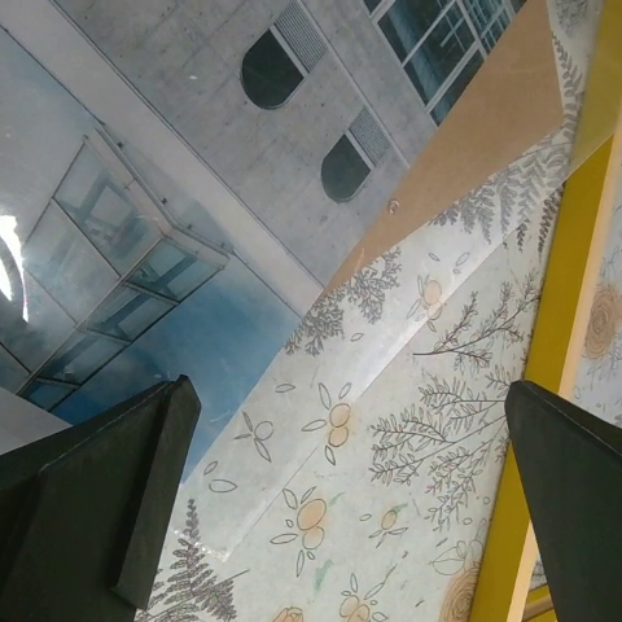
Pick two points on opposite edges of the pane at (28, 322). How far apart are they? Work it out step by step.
True size ~ 1.7 cm
Endpoints: (0, 294), (55, 349)
Apparent size = sqrt((55 - 0)**2 + (349 - 294)**2) = 78 px
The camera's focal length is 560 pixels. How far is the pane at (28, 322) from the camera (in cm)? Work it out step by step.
Depth = focal length * true size / apparent size = 560 * 1.7 / 78 = 12.2 cm
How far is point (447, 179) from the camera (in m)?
0.21
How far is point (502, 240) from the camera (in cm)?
24.5
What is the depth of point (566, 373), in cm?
26.5
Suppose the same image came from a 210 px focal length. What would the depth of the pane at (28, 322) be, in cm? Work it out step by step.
Depth = focal length * true size / apparent size = 210 * 1.7 / 78 = 4.6 cm
